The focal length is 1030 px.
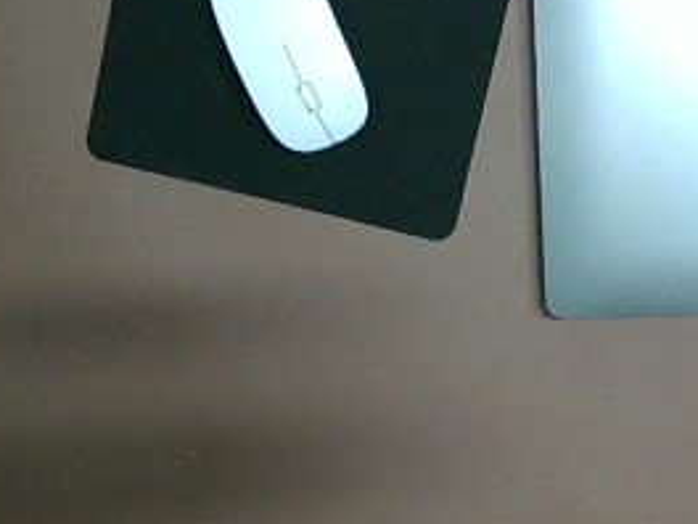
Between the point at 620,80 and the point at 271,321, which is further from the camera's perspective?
the point at 271,321

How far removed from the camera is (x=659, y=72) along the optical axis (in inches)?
20.19

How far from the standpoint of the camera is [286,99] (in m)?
0.533

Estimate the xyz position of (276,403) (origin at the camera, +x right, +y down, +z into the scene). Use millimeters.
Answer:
(-39, 79, 582)

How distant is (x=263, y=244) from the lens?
569 mm

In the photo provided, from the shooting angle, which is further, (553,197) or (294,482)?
(294,482)

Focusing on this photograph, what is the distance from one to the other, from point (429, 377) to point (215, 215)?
14.6 centimetres

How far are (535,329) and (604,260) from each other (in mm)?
53

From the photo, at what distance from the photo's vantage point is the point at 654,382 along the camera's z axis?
0.544m

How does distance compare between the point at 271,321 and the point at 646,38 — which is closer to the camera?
the point at 646,38

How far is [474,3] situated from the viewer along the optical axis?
53.0 cm

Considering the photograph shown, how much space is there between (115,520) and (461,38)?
0.335 m

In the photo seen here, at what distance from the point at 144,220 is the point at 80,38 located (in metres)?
0.103

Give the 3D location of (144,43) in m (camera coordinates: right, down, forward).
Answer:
(-0.108, -0.117, 0.562)

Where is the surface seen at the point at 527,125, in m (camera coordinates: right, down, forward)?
(0.095, -0.072, 0.535)

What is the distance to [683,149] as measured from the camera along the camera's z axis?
517 mm

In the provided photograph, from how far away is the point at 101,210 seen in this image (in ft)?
1.908

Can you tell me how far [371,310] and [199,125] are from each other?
136 millimetres

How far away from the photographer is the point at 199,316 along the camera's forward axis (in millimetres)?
582

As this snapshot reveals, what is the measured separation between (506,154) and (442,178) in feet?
0.119

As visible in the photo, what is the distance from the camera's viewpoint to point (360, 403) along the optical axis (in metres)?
0.574
